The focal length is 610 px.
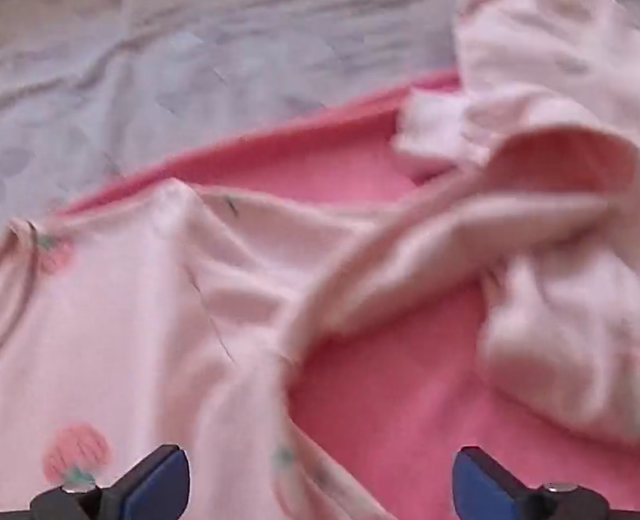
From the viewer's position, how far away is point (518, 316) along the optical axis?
0.865 feet

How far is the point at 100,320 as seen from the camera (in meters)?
0.300

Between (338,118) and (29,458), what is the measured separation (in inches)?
10.82

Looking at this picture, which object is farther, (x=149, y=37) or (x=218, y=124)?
(x=149, y=37)

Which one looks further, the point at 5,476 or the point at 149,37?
the point at 149,37

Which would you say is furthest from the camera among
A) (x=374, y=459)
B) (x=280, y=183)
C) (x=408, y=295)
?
(x=280, y=183)

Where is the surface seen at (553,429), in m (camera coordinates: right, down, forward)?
(0.105, 0.075, 0.254)

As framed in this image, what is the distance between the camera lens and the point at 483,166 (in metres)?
0.335

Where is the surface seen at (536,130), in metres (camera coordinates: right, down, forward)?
(0.117, -0.072, 0.314)

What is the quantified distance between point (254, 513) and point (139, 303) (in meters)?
0.130

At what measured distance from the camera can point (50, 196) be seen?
38.0cm

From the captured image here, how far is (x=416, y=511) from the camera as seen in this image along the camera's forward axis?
0.766ft

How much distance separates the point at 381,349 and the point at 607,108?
0.240 m

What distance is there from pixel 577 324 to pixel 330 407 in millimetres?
119

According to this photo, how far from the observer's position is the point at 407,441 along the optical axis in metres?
0.256

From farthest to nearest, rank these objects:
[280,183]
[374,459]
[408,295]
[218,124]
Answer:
[218,124], [280,183], [408,295], [374,459]

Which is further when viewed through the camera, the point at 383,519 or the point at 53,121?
the point at 53,121

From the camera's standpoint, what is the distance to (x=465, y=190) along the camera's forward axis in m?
0.326

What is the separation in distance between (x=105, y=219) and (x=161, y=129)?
0.102 m

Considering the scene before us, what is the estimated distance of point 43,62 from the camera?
0.496 meters

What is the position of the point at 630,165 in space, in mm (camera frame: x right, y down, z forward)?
(161, -52, 288)

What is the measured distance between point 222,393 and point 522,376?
5.18 inches

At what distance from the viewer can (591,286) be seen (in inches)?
10.76
